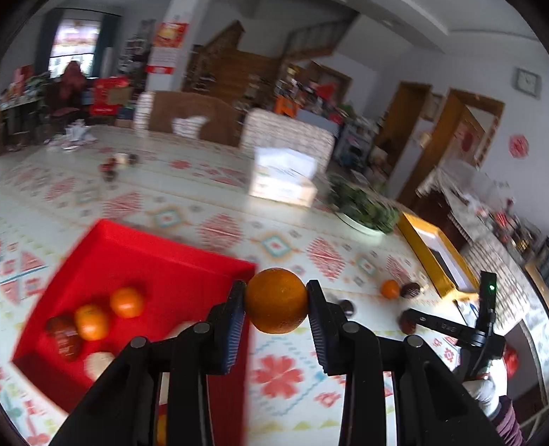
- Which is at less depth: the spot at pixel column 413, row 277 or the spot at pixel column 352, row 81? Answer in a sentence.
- Of the spot at pixel column 352, row 81 and the spot at pixel column 413, row 277, the one nearer the lens is the spot at pixel column 413, row 277.
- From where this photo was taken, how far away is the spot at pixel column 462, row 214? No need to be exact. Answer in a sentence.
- Along the camera's viewing axis, the spot at pixel column 462, row 214 is 1.19 m out.
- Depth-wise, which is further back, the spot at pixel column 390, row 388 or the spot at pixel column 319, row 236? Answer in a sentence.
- Measured from the camera, the farther of the spot at pixel column 390, row 388 and the spot at pixel column 319, row 236 is the spot at pixel column 319, row 236.
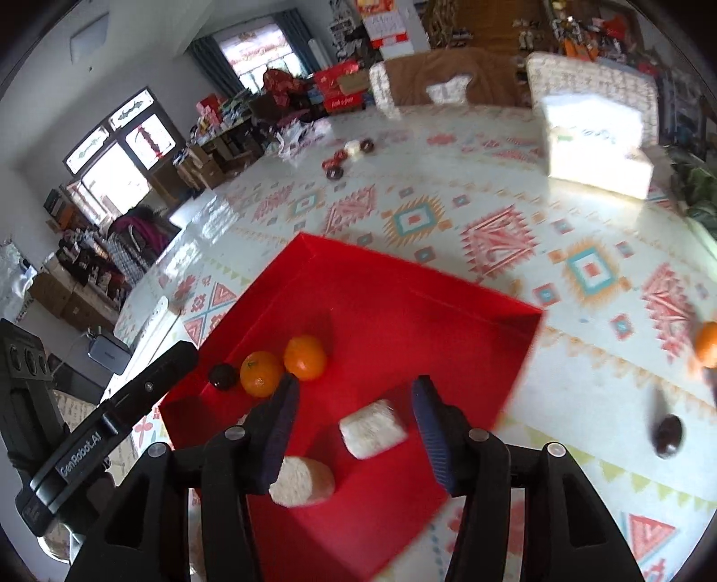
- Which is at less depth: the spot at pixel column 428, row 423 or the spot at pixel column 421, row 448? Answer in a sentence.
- Of the spot at pixel column 421, row 448 and the spot at pixel column 428, row 423, the one nearer the lens is the spot at pixel column 428, row 423.
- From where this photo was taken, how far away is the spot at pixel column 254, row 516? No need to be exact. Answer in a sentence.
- Along the camera's viewing axis, the spot at pixel column 254, row 516 is 0.15 m out.
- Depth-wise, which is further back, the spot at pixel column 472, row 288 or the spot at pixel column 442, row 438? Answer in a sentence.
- Measured from the camera, the farther of the spot at pixel column 472, row 288 and the spot at pixel column 442, row 438 is the spot at pixel column 472, row 288.
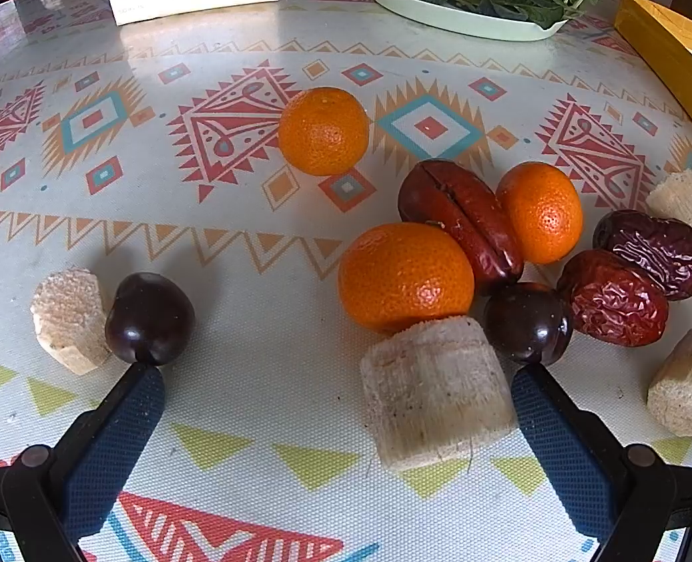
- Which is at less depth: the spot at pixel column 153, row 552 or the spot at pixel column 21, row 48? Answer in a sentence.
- Of the spot at pixel column 21, row 48 and the spot at pixel column 153, row 552, the one nearer the lens is the spot at pixel column 153, row 552.
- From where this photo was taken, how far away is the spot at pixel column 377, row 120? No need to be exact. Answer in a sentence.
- Along the camera's viewing axis, the spot at pixel column 377, row 120 is 0.18 m out.
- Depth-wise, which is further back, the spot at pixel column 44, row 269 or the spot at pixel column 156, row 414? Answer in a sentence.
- Measured from the camera, the farther of the spot at pixel column 44, row 269 and the spot at pixel column 156, row 414 is the spot at pixel column 44, row 269.
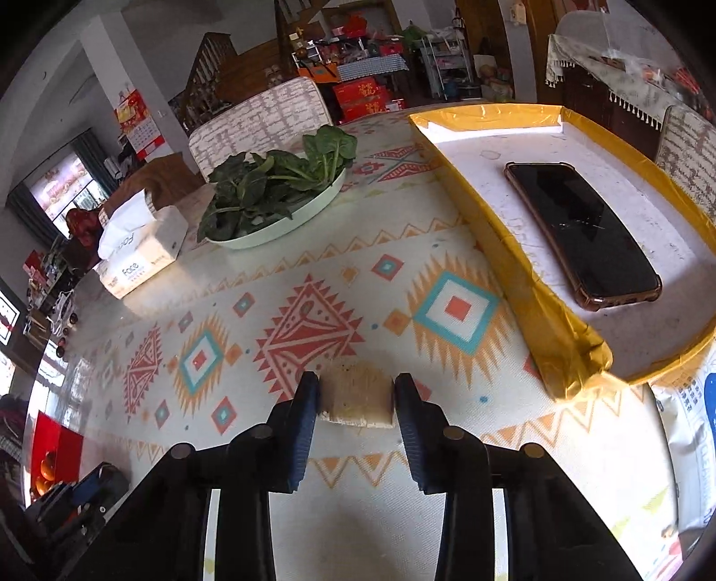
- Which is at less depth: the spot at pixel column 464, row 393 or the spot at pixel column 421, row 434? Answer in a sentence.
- Of the spot at pixel column 421, row 434 and the spot at pixel column 464, row 393, the one nearer the lens is the spot at pixel column 421, row 434.
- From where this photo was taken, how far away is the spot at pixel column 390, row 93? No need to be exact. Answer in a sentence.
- Along the camera's viewing axis, the spot at pixel column 390, row 93 is 2.03 m out.
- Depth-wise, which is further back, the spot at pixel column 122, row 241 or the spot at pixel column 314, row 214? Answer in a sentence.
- Measured from the camera, the farther of the spot at pixel column 122, row 241 and the spot at pixel column 314, row 214 is the spot at pixel column 122, row 241.
